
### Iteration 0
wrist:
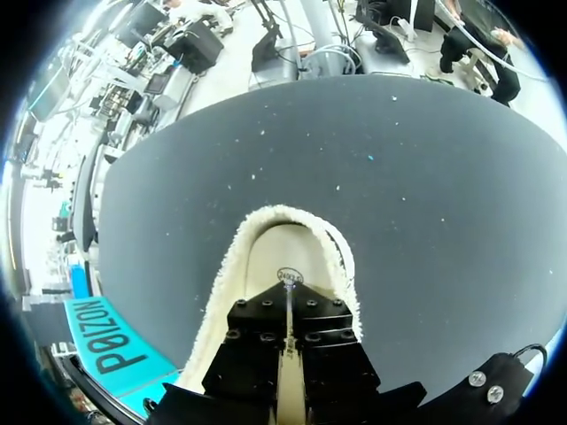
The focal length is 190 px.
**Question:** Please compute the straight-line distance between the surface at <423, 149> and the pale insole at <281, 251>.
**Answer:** 13.4 cm

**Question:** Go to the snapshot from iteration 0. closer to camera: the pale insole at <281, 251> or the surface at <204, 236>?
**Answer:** the pale insole at <281, 251>


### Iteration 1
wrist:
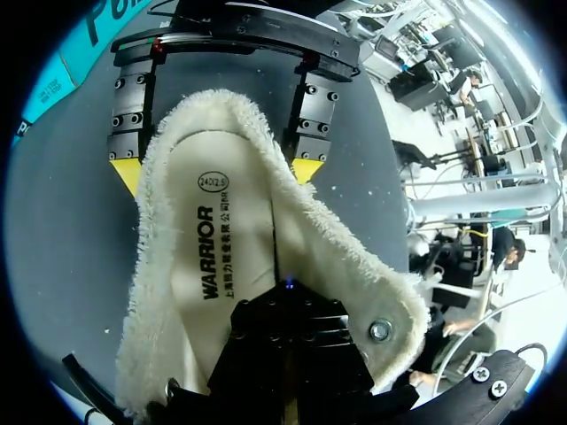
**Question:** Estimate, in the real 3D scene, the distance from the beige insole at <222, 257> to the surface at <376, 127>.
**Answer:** 22.1 cm

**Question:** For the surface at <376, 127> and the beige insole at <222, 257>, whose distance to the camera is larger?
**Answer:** the surface at <376, 127>

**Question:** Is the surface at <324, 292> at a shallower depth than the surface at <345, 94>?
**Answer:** yep


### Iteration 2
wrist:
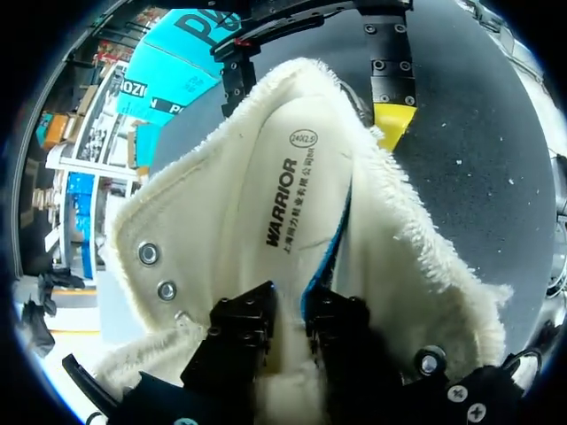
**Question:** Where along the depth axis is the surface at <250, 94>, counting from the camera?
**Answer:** 10.0 cm

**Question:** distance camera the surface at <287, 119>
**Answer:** 10.7 cm

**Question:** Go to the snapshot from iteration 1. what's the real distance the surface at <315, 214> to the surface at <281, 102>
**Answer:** 11.2 cm

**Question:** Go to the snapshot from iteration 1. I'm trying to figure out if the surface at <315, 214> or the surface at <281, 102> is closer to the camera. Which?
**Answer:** the surface at <315, 214>

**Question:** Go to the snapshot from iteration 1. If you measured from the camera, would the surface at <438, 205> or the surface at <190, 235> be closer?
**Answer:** the surface at <190, 235>

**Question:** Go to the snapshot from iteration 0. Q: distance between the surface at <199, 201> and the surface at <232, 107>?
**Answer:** 11.0 cm

